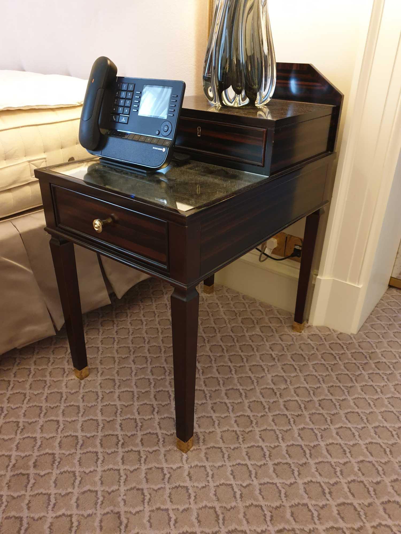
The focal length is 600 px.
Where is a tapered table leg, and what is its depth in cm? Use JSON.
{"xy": [184, 361], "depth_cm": 127.2}
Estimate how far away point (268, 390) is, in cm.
160.0
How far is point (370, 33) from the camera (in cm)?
145.5
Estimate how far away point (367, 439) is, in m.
1.450
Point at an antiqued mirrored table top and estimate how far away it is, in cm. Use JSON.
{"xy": [166, 183], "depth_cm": 125.7}
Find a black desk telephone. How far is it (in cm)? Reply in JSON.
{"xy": [130, 118], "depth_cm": 131.1}
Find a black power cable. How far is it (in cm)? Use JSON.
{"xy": [279, 259], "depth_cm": 191.4}
